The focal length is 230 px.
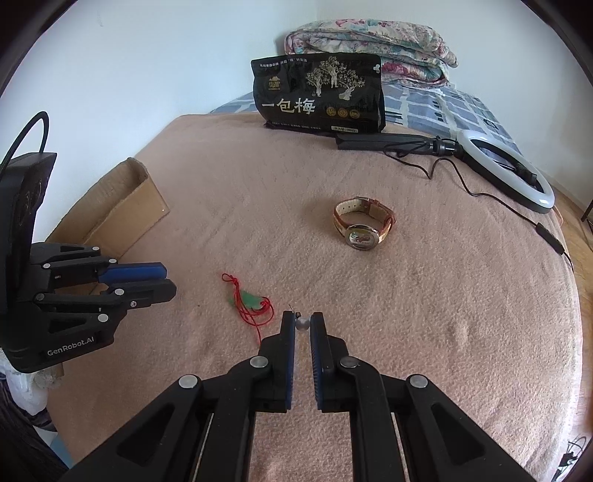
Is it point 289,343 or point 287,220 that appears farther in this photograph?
point 287,220

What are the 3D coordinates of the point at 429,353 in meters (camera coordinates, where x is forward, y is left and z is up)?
(0.147, -0.103, -0.076)

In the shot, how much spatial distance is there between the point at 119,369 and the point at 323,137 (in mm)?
438

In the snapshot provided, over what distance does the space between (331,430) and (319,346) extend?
97 mm

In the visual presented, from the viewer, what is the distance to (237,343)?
6.74 inches

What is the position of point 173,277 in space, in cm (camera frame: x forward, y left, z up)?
(21.5, 13.3, -2.1)

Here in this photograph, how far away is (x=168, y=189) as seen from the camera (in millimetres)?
318

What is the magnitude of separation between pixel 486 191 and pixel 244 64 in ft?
3.00

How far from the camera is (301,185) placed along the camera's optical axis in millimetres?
278

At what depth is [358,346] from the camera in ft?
0.52

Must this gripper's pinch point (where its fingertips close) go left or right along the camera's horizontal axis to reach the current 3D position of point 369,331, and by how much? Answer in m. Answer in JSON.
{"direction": "right", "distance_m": 0.055}

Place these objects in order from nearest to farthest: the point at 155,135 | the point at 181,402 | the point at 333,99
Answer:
1. the point at 181,402
2. the point at 333,99
3. the point at 155,135

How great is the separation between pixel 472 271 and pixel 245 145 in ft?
1.29

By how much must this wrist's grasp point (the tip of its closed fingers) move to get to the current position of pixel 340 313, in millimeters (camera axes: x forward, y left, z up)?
(48, -32, -8)

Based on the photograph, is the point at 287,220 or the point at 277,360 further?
the point at 287,220

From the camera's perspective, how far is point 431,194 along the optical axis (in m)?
0.25

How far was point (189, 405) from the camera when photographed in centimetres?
5.1

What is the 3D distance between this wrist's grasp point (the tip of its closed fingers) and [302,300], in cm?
5.9

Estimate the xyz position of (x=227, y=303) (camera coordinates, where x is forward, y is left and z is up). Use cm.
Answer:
(19.3, 6.3, -4.0)

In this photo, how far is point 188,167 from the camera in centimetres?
35.1

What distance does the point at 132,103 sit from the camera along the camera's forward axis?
1.234 feet

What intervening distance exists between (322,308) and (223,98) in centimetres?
82.9

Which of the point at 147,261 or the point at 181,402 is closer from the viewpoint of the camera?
the point at 181,402

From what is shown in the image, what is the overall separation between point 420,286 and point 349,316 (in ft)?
0.23

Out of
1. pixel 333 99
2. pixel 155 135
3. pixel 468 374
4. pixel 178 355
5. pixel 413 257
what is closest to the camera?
pixel 468 374

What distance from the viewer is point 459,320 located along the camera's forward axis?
157 millimetres

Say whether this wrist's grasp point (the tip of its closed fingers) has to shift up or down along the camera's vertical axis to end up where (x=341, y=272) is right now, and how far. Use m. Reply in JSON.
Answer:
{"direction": "up", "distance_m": 0.023}
